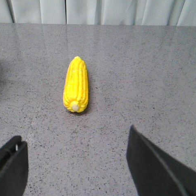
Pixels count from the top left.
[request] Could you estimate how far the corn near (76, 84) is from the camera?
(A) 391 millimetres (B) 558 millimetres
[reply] A
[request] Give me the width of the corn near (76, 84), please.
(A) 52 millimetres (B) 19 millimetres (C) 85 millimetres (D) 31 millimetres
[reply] A
